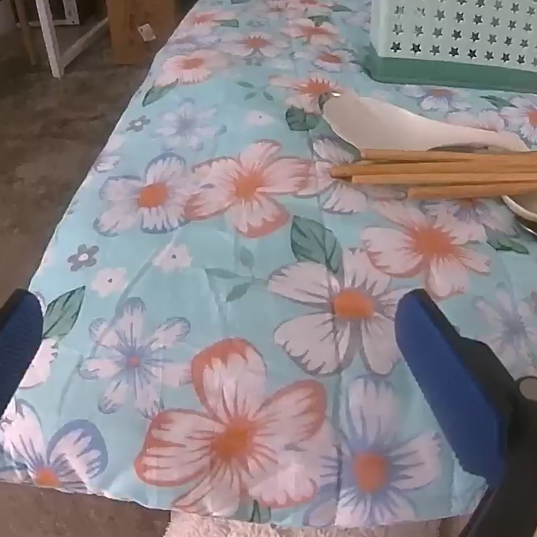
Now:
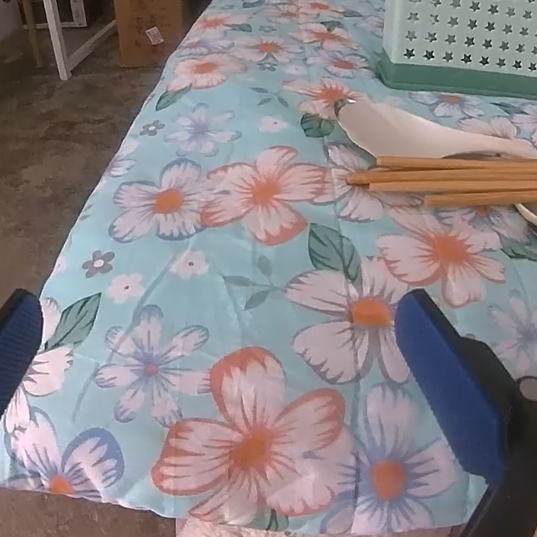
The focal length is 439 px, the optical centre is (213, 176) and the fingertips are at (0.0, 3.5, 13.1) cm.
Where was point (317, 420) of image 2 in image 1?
[299, 412]
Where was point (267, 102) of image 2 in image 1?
[253, 96]
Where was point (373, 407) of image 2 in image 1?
[355, 399]
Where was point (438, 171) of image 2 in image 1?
[423, 164]
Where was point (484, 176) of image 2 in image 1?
[471, 169]
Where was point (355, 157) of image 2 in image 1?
[339, 150]
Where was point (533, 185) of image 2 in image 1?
[521, 178]
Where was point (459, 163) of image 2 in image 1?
[444, 155]
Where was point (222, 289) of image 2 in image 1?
[204, 281]
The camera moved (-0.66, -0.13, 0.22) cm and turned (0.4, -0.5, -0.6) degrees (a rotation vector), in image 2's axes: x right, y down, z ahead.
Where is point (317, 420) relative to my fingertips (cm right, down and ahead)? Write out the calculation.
Match in image 1: (299, 412)
Lens distortion: too large to triangulate
Depth ≈ 14.6 cm
Right of the camera ≈ 4.0 cm
Down from the camera ≈ 9.4 cm
Offset = (right, down, depth) − fingertips = (4.0, 9.4, 14.6) − (0.0, 3.5, 13.1) = (4.0, 5.9, 1.5) cm
Is that point where the fingertips would close? no
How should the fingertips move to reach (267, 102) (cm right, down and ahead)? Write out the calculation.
Match in image 1: (253, 96)
Lens distortion: small
Corrected for the turn = (253, 96) rotated by (-0.4, 0.5, 0.6) degrees = (258, 100)
Parallax in x = 258 − 267 = -9 px, too small to triangulate
Depth ≈ 30.3 cm
Right of the camera = (x − centre x) × depth / focal length = (267 − 213) × 30.3 / 439 = 3.7 cm
Down from the camera = (y − centre y) × depth / focal length = (102 − 176) × 30.3 / 439 = -5.1 cm
Offset = (right, down, depth) − fingertips = (3.7, -5.1, 30.3) − (0.0, 3.5, 13.1) = (3.7, -8.6, 17.2) cm
Is that point where the fingertips would close? no
